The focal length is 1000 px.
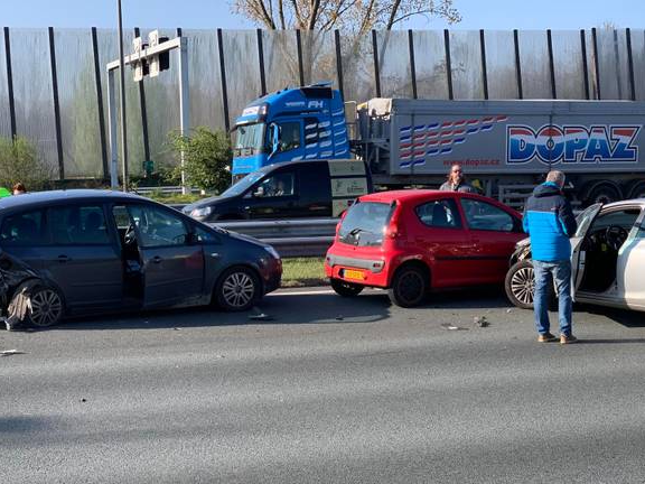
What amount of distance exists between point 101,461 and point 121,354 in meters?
3.37

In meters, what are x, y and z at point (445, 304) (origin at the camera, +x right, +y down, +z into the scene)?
(1.52, 0.77, 12.39)

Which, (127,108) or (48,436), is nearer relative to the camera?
(48,436)

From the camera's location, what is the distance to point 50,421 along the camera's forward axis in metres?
6.92

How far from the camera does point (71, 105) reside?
1582 inches

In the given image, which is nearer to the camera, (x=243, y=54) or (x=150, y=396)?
(x=150, y=396)

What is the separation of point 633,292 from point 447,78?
34235mm

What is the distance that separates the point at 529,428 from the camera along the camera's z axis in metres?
6.67

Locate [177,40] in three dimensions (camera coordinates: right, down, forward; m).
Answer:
(-3.91, -5.42, 26.98)

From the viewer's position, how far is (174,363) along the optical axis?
8.89 metres

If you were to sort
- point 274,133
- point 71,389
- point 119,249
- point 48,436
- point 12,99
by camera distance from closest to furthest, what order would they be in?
point 48,436 → point 71,389 → point 119,249 → point 274,133 → point 12,99

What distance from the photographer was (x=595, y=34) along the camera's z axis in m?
45.3

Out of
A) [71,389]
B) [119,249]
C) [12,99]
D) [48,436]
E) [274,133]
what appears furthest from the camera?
[12,99]

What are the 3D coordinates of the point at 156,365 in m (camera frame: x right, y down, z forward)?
(-1.46, 1.09, 8.79)

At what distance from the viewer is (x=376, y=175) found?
26.1m

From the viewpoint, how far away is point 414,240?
39.3 feet

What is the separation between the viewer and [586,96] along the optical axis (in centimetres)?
4550

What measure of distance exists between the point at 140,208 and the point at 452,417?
5.46 m

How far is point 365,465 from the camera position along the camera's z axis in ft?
19.4

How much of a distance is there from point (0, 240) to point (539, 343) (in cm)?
562

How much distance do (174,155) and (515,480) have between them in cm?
3637

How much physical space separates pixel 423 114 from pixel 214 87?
58.8 feet

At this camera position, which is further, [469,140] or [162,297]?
[469,140]
